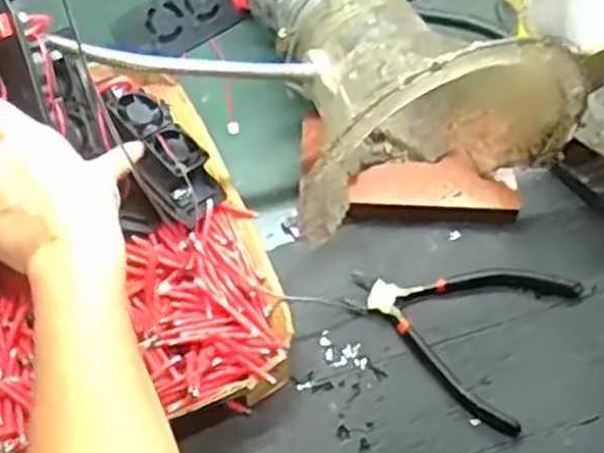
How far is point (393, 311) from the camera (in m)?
0.572
